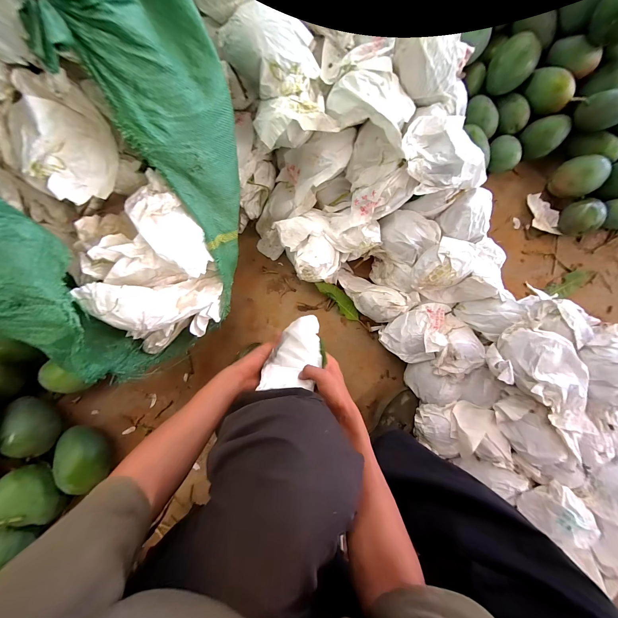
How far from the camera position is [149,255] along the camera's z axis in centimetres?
46.6

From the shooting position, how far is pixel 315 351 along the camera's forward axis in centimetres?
49.6

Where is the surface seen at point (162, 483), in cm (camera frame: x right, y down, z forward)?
(-18.5, 22.0, 33.3)

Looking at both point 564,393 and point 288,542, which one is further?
point 564,393

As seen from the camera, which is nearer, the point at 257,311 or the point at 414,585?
the point at 414,585

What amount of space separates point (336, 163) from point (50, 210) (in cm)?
56.0

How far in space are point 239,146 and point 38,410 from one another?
0.734 metres

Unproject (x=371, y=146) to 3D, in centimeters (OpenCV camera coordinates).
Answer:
(13.7, -35.8, 58.0)

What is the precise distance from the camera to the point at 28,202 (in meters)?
0.454

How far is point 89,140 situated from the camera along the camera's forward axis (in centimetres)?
42.7

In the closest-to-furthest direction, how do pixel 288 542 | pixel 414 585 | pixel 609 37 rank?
pixel 288 542, pixel 414 585, pixel 609 37

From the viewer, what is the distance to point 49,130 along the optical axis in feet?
1.278

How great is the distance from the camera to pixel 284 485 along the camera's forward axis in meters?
0.218

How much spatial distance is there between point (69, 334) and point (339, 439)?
1.367 ft

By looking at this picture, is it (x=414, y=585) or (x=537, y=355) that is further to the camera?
(x=537, y=355)

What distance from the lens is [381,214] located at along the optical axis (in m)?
0.620

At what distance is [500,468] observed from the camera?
1.958 feet

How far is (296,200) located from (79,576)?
65.2cm

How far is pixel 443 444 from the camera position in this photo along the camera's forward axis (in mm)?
634

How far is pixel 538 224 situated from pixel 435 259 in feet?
1.558

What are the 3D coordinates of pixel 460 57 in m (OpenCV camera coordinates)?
(0.358, -0.596, 0.624)

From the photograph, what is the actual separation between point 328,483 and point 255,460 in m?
0.067

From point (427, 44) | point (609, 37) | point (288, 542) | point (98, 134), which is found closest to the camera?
point (288, 542)
